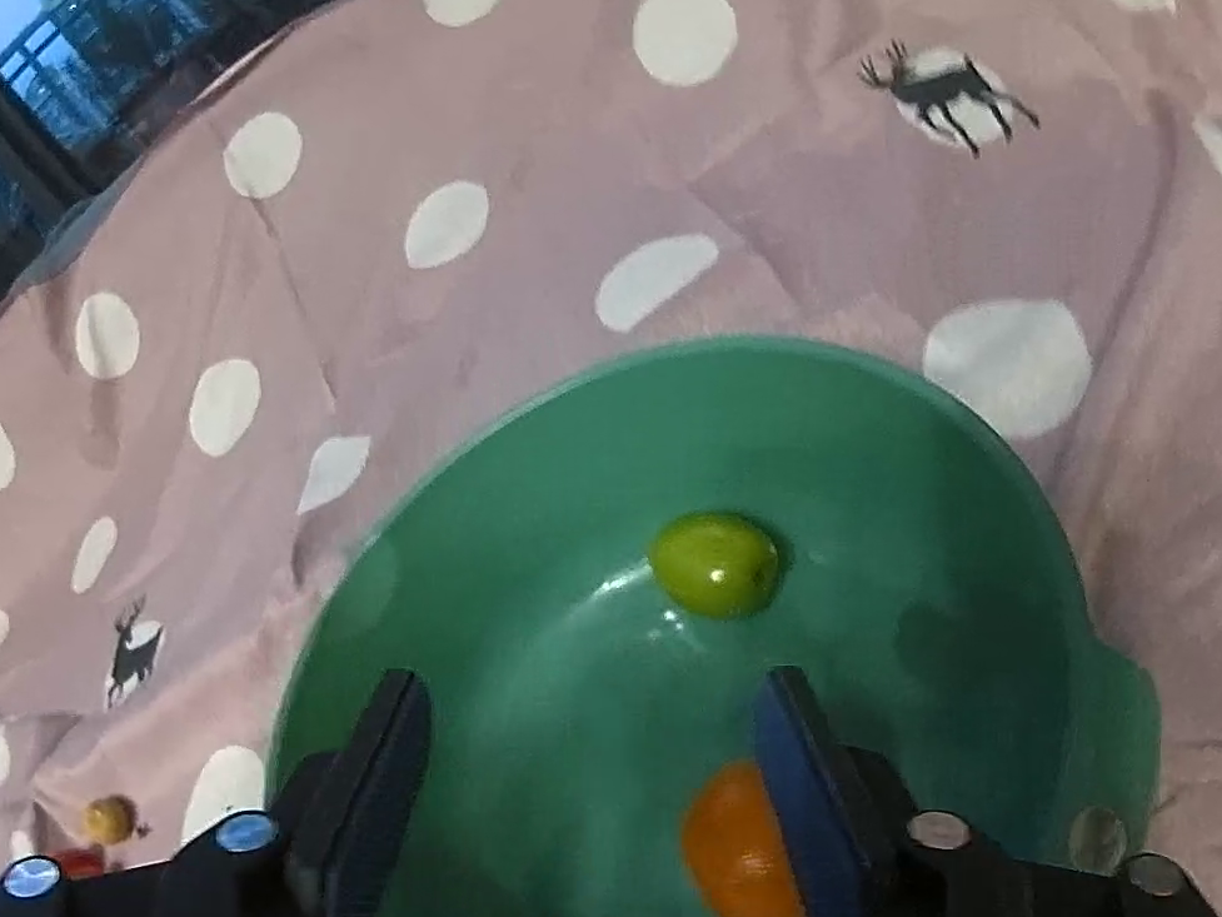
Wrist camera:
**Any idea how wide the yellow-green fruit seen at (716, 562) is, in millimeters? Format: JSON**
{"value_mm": 40}

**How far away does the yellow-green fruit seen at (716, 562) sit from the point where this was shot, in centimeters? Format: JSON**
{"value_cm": 23.0}

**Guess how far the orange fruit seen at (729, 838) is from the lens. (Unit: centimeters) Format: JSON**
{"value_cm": 15.6}

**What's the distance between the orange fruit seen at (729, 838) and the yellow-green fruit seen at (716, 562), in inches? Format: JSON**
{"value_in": 3.6}

